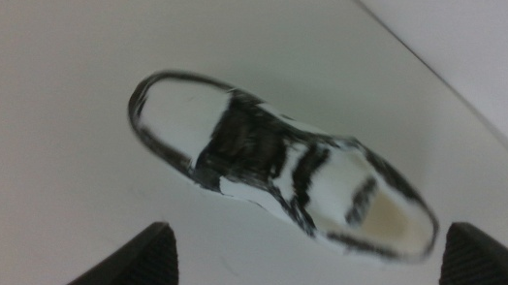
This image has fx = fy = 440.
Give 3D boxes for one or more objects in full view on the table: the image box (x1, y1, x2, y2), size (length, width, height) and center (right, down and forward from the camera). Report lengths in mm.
- black and white shoe: [129, 72, 438, 262]; [154, 47, 71]; [11, 12, 213] mm

